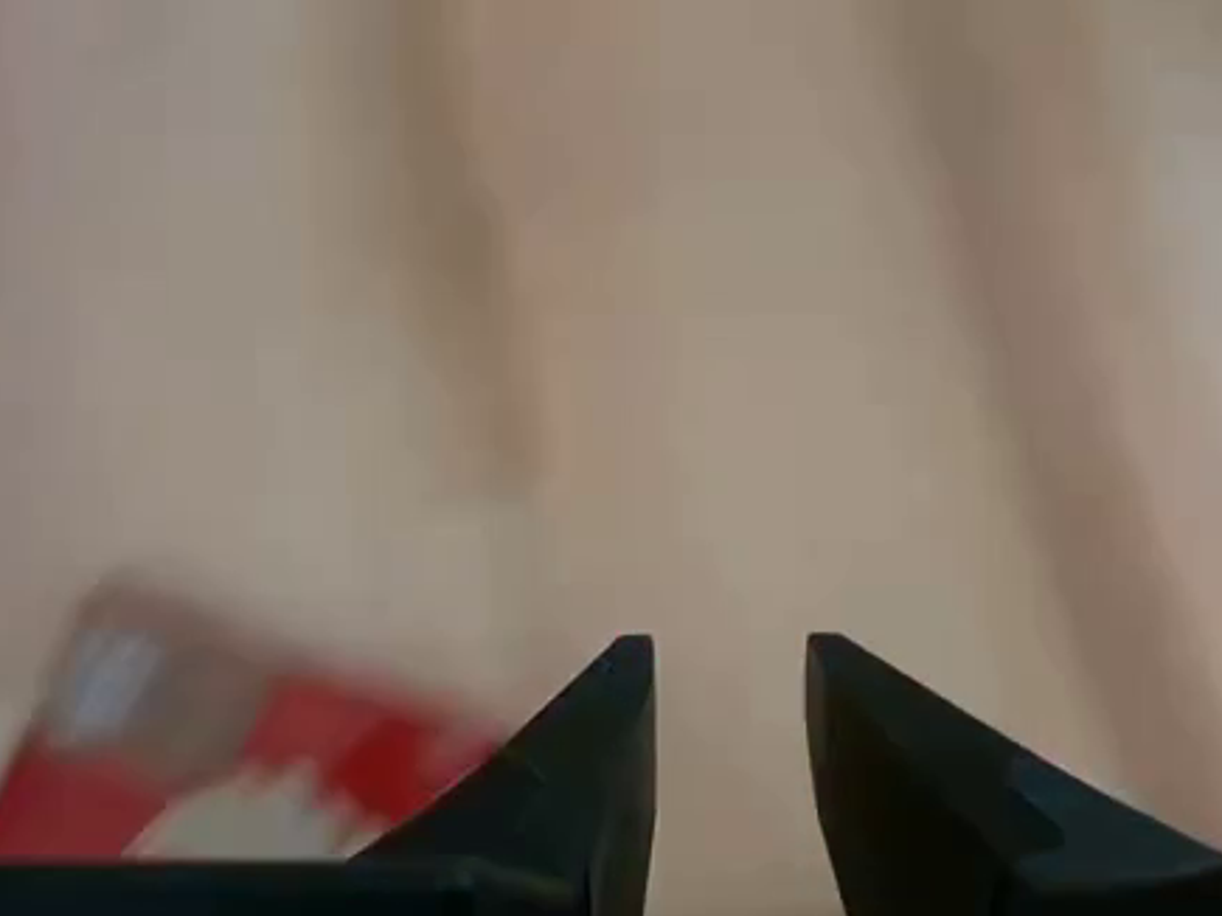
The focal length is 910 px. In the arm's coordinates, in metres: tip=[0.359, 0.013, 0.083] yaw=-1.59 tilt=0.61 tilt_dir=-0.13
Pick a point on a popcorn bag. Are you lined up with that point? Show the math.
Popcorn bag: at (206, 748)
Going straight down, the gripper lands at: (673, 700)
Offset right in the image ≈ -0.095 m
Offset up in the image ≈ -0.011 m
Image right, in the arm's axes = (cos(yaw), sin(yaw)) = (cos(-1.59), sin(-1.59)) = (-0.019, -1.000)
Image up, in the arm's axes = (-sin(yaw), cos(yaw)) = (1.000, -0.019)
Move = offset right * image right + offset up * image up = -0.095 * (-0.019, -1.000) + (-0.011) * (1.000, -0.019) = (-0.009, 0.095) m
Goal = tip + move = (0.359, 0.013) + (-0.009, 0.095) = (0.350, 0.108) m
Distance to move = sqrt((-0.009)^2 + 0.095^2) = 0.095 m
Lined up (within 0.02 m)? 0.095 >= 0.02, so no
